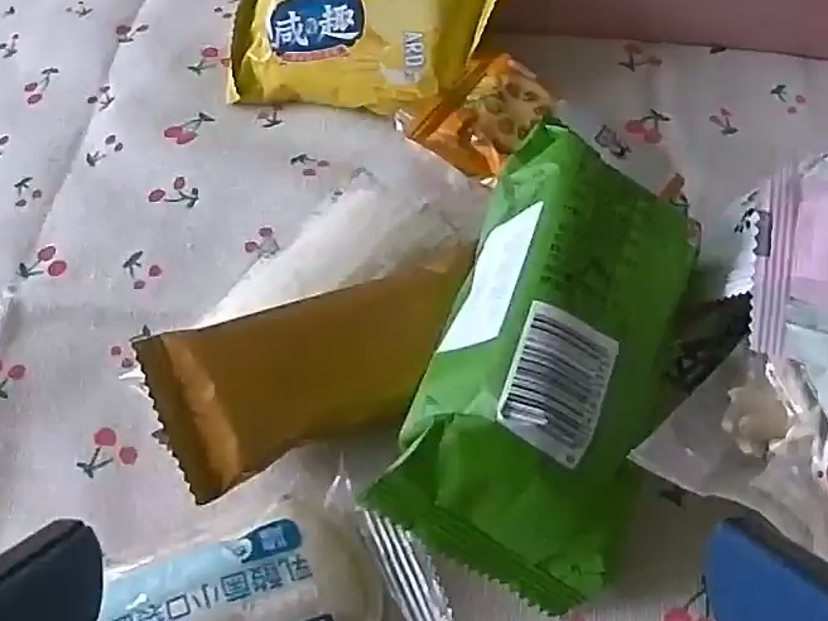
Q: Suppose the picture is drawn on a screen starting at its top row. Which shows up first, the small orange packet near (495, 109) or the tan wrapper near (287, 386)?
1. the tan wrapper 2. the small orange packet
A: 2
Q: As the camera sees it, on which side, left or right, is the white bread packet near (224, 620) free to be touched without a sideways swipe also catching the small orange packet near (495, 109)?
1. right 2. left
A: 2
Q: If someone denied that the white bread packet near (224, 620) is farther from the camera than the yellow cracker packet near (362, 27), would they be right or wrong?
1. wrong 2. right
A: 2
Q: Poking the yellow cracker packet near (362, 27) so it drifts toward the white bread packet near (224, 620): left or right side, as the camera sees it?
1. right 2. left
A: 1
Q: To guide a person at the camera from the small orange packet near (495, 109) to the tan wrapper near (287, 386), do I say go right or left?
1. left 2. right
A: 1
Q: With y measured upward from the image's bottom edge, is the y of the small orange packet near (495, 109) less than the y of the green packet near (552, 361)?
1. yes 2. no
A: 2
